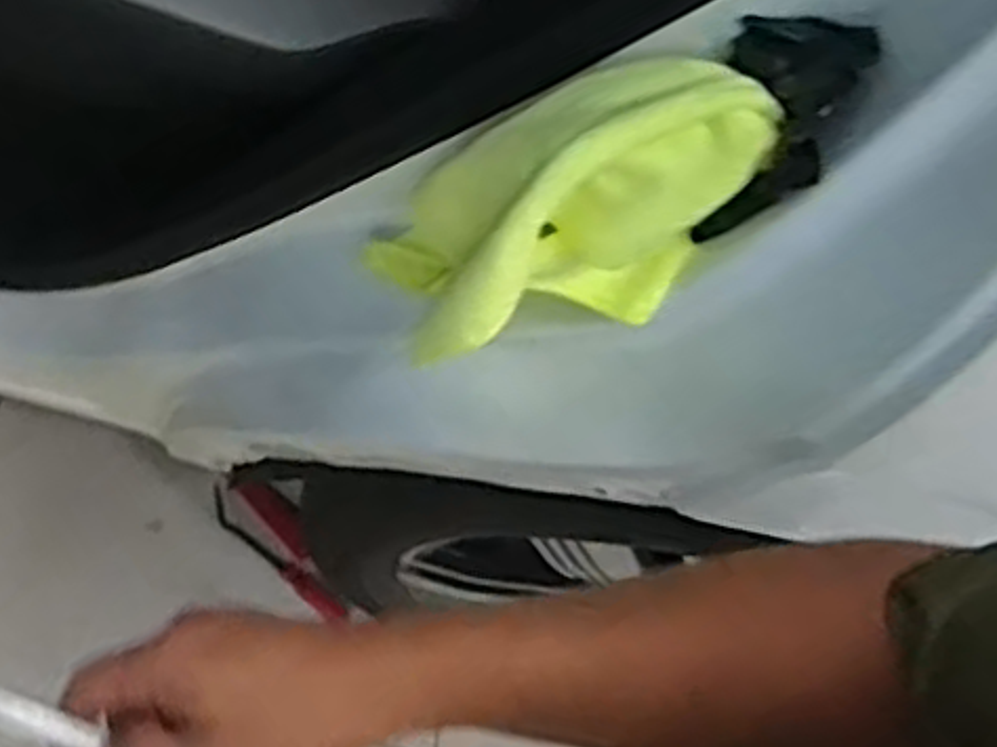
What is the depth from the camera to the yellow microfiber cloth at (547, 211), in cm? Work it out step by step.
Edges: (403, 288), (776, 99)
Real size parallel to the image plane ≈ 22.2 cm
Apparent size = √((776 − 403)² + (288 − 99)²) = 418 px
Focal length ≈ 1240 px
Distance = focal length × real size / apparent size = 1240 × 22.2 / 418 = 65.9 cm
